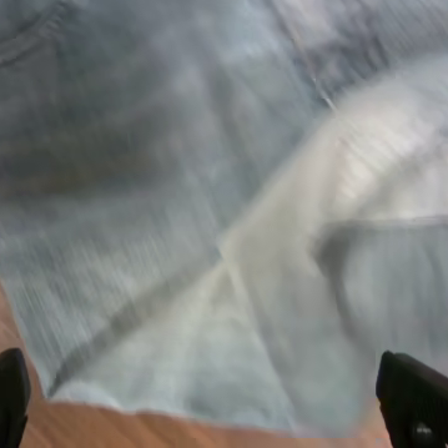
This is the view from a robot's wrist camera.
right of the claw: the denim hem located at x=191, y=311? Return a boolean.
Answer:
false
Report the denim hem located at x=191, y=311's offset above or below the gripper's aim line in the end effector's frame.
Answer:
down: 5.9cm
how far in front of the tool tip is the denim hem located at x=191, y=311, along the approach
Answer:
10.1cm
